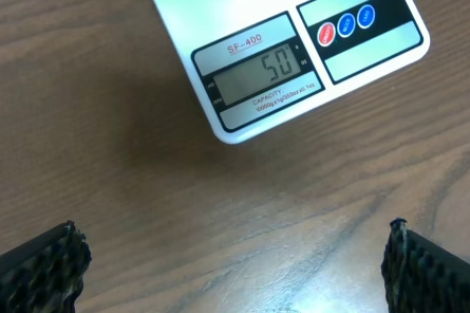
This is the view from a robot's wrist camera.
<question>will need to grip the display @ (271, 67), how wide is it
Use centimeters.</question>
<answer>2.0 centimeters</answer>
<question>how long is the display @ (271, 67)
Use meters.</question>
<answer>0.051 meters</answer>
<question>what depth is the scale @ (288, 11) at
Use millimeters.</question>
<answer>216 millimeters</answer>
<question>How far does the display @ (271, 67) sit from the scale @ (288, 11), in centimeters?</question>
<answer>3.8 centimeters</answer>
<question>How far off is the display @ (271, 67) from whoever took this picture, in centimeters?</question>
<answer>21.2 centimeters</answer>
